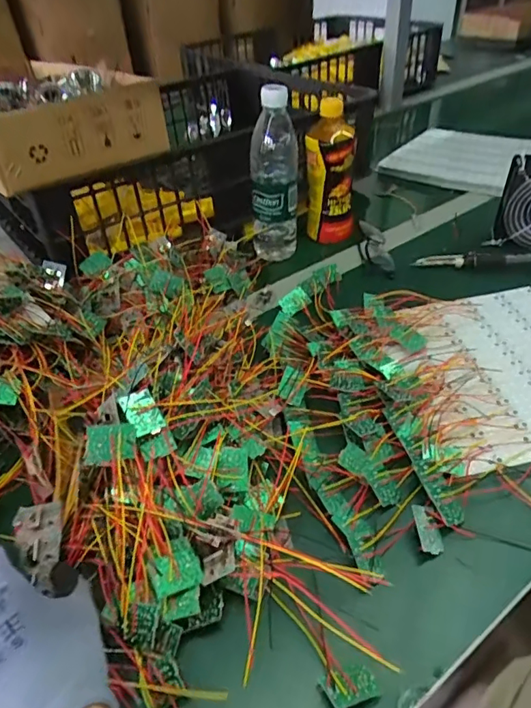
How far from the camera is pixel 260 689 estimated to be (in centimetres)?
34.4

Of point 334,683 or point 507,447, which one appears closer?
point 334,683

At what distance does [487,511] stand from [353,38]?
1.43 meters

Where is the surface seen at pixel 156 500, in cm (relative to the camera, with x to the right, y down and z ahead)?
(-8.1, 10.9, 38.2)

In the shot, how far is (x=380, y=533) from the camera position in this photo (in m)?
0.41

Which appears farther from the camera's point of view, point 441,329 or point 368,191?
point 368,191

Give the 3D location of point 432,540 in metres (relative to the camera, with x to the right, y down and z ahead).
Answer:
(0.134, 0.149, 0.410)

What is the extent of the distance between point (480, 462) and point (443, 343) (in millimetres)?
168

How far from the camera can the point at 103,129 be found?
57.6 centimetres

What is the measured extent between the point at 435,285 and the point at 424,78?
3.062 feet

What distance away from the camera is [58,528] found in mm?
406

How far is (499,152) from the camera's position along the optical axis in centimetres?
96.5

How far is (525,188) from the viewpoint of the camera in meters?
0.69

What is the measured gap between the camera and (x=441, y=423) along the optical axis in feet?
1.67

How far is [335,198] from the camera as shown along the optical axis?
730mm

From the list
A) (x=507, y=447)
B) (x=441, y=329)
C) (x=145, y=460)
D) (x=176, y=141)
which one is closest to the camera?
(x=145, y=460)

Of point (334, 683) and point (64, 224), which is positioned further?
point (64, 224)

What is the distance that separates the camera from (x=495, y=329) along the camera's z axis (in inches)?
23.94

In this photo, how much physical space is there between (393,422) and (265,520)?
16.3 centimetres

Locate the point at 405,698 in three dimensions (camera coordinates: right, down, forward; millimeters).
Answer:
(92, 227, 337)

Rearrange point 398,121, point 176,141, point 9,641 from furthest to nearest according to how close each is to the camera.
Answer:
point 398,121 > point 176,141 > point 9,641

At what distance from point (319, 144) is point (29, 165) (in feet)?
1.16

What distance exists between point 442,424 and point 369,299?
18.9 centimetres
